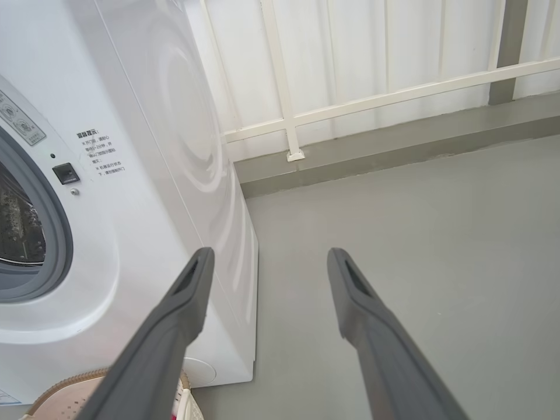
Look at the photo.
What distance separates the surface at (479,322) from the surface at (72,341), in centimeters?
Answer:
Best guess: 68.1cm.
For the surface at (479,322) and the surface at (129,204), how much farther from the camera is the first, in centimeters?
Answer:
Estimated 21.6cm.
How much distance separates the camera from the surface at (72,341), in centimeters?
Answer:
That's 42.5cm.
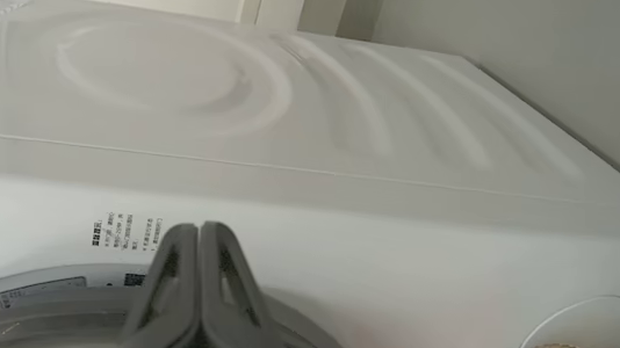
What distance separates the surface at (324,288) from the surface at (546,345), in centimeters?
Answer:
Best guess: 18.0cm.
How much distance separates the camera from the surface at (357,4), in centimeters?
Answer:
That's 106.0cm.
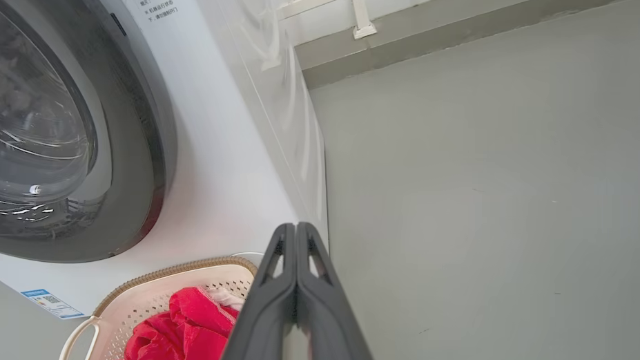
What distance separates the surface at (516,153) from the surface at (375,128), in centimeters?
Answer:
Best guess: 30.0cm.
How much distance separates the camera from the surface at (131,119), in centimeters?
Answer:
That's 30.1cm.
